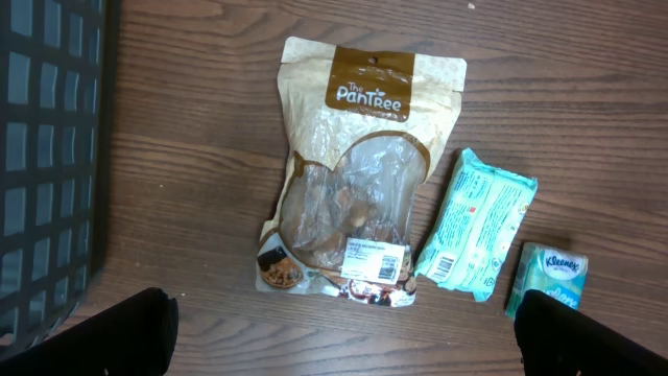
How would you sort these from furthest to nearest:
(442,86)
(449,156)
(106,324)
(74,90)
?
1. (449,156)
2. (442,86)
3. (74,90)
4. (106,324)

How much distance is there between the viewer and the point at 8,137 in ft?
0.576

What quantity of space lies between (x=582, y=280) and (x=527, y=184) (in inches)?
4.12

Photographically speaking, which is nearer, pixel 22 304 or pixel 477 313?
pixel 22 304

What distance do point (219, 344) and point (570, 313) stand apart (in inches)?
13.02

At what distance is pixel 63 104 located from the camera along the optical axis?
0.706 ft

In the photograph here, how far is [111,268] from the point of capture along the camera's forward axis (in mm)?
320

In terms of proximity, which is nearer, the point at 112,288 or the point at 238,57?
the point at 238,57

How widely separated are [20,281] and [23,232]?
0.098 feet

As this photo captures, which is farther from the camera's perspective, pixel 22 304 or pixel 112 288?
pixel 112 288

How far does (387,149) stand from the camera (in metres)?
0.283

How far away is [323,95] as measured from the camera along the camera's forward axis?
27.7 centimetres

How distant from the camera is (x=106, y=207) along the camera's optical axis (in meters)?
0.310

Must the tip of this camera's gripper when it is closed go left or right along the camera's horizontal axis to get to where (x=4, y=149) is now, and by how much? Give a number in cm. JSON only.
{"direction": "left", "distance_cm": 17.1}

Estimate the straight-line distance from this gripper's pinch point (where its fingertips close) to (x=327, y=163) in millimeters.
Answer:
195

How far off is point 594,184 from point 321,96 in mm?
275

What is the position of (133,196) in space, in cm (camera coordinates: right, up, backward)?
(-18.8, -0.7, -31.2)

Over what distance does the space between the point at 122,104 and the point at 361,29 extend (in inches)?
8.84

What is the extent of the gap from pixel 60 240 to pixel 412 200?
0.872 ft

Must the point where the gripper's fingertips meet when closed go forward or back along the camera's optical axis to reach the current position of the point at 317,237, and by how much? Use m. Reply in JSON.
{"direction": "forward", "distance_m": 0.194}

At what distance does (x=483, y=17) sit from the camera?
30.4 centimetres

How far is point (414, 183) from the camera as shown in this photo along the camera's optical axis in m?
0.290

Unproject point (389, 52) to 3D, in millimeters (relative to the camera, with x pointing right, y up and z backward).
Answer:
(48, 120, -299)

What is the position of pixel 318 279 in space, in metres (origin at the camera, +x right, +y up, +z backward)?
(-0.015, -0.081, -0.302)

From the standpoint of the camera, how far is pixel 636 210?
1.078ft

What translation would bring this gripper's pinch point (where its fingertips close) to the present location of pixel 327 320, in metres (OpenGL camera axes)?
(-0.008, -0.095, -0.237)

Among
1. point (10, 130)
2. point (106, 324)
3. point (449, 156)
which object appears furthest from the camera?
point (449, 156)
